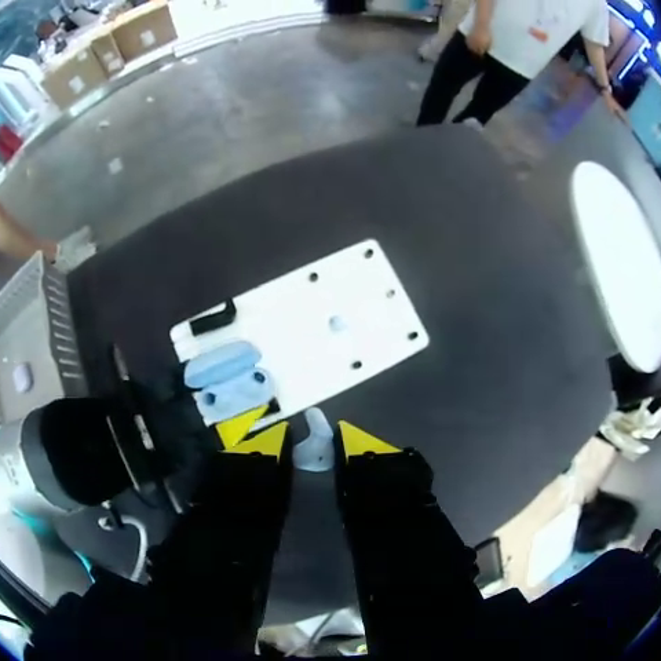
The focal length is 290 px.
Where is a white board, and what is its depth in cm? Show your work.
Position in the image: (335, 322)
Edge pixels: (273, 279), (327, 399)
Span in pixels = √((327 − 273)² + (399 − 279)²) = 132 px
Actual span ≈ 16.1 cm
Distance from the camera = focal length × actual span ÷ span in pixels = 290 × 16.1 ÷ 132 = 35.4 cm
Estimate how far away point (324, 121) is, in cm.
131.8
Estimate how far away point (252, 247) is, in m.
0.376
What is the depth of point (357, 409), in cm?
34.0
